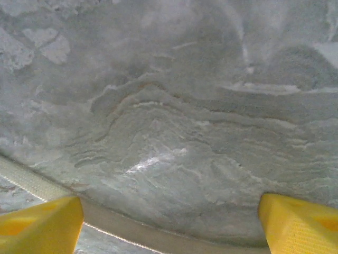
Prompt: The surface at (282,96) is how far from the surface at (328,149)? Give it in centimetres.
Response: 2.9cm

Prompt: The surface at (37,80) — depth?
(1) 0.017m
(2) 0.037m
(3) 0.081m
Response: 3

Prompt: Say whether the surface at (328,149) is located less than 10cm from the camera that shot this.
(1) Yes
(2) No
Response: 1

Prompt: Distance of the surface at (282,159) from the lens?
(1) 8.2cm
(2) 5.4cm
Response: 1

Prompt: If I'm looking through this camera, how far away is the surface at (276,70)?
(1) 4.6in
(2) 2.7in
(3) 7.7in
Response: 2

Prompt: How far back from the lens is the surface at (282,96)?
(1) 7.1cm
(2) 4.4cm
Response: 1

